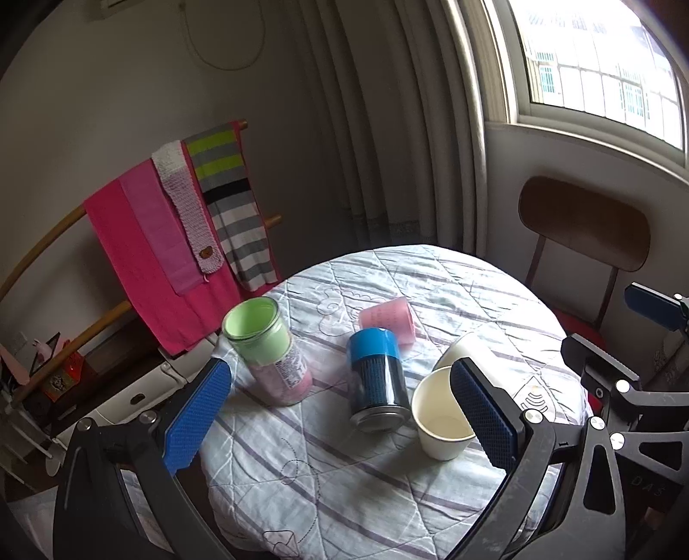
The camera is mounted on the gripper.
**Question:** How far back from the lens is pixel (123, 323)?
**Answer:** 44.0 inches

**Question:** Would you say the quilted round table at (344, 486) lies more than 6 inches from where the camera is? True or false? (Use 'none' if it's out of view.)
**Answer:** True

**Question:** Give a pixel on the blue-capped dark can, and its distance along the optical axis in inches. (Use 'none' if it's out of view.)
**Answer:** (377, 379), 9.8 inches

